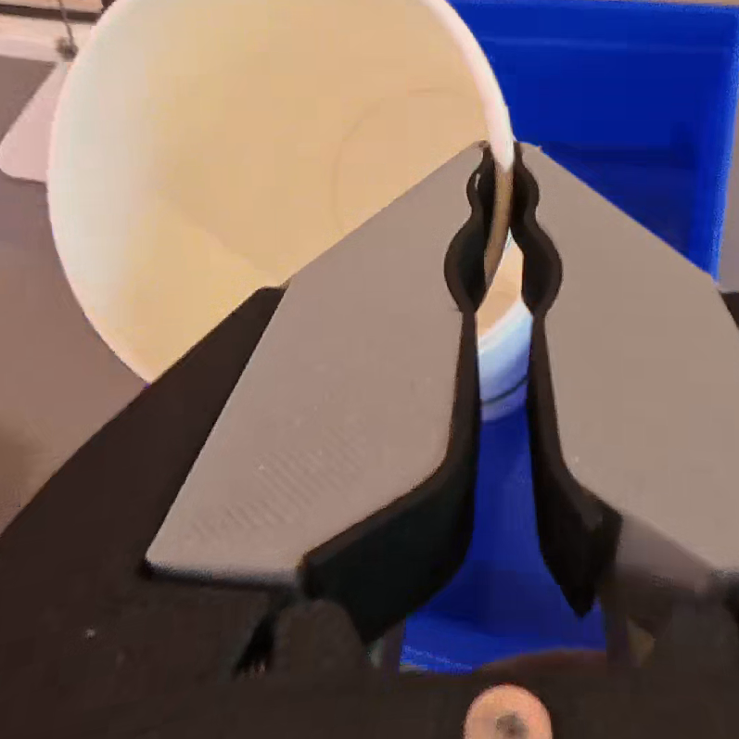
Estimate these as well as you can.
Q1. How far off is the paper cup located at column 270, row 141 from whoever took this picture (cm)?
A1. approximately 16.9 centimeters

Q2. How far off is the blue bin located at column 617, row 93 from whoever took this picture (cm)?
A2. approximately 36.5 centimeters

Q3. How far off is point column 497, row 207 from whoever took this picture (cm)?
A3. approximately 12.2 centimeters

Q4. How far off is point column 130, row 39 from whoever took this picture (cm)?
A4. approximately 14.6 centimeters

